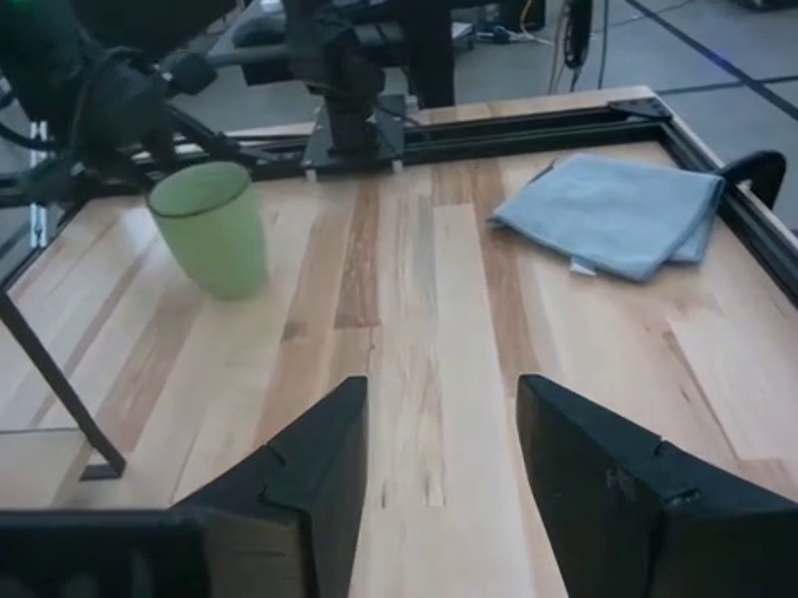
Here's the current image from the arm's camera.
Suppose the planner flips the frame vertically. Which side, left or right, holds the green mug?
Left

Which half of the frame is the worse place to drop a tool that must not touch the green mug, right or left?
Left

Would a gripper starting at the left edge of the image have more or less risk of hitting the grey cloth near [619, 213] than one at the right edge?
Less

